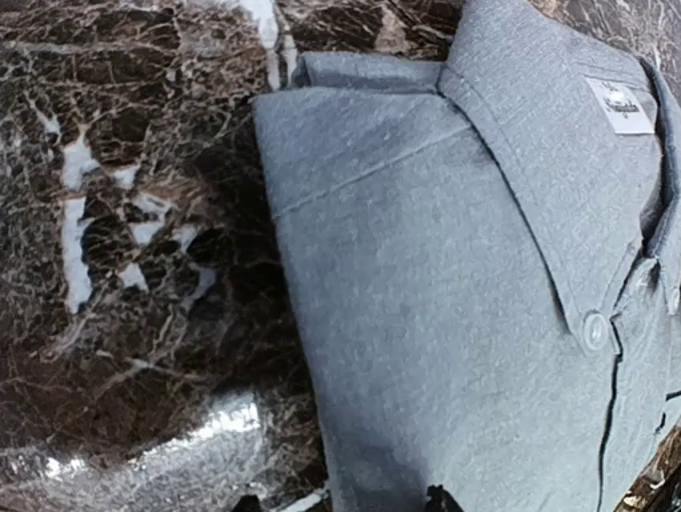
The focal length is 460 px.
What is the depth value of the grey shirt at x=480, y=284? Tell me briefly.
10.5cm from the camera.
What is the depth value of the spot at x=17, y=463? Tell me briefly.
8.8cm from the camera.
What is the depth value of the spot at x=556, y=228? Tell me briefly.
11.5cm from the camera.
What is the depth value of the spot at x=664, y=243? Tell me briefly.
15.3cm from the camera.
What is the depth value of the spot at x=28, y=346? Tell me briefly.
8.8cm from the camera.
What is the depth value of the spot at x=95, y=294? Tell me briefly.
9.5cm from the camera.
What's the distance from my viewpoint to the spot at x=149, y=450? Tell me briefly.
Depth: 10.5cm.
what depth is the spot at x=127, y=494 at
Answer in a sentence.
Its depth is about 10.3cm.
